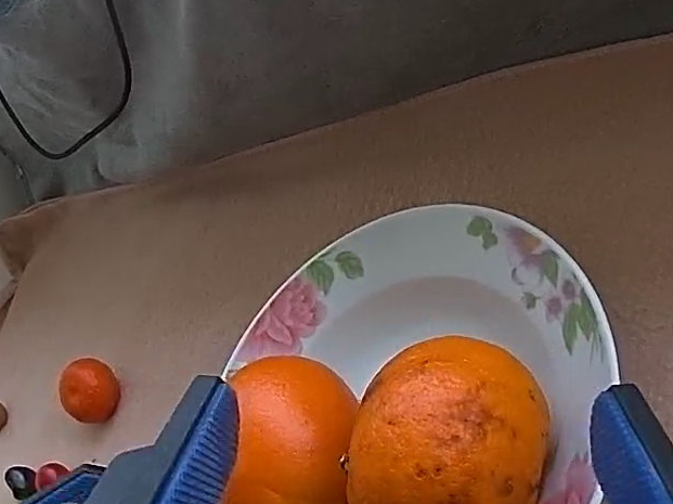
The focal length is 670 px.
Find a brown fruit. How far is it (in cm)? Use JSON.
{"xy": [448, 444], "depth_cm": 16.3}
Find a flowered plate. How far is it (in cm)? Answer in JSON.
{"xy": [442, 268], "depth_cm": 26.8}
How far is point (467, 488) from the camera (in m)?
0.16
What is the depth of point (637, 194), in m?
0.25
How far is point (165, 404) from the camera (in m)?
0.35
